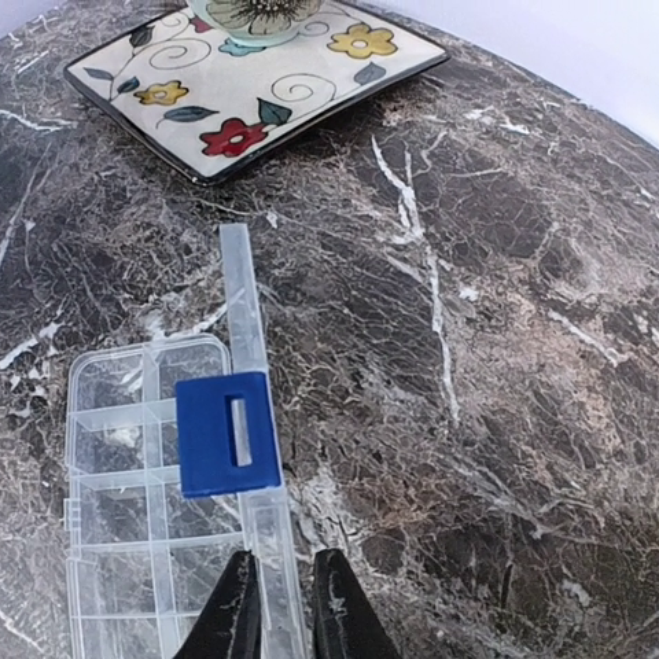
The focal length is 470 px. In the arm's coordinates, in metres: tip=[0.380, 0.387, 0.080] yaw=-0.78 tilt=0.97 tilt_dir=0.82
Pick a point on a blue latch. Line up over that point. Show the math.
Blue latch: pixel (231, 433)
Spot straight below the gripper: (294, 572)
Offset right in the picture ≈ -0.010 m
Offset up in the picture ≈ 0.028 m
Picture right, in the arm's axes = (cos(yaw), sin(yaw)) = (cos(-0.78), sin(-0.78)) = (0.711, -0.703)
Picture up, in the arm's axes = (-sin(yaw), cos(yaw)) = (0.703, 0.711)
Move = offset right * picture right + offset up * picture up = -0.010 * (0.711, -0.703) + 0.028 * (0.703, 0.711) = (0.013, 0.027) m
New position = tip + move = (0.380, 0.387) + (0.013, 0.027) = (0.393, 0.414) m
Length of the move = sqrt(0.013^2 + 0.027^2) = 0.030 m
Lined up to begin with (within 0.02 m)? 0.030 >= 0.02, so no
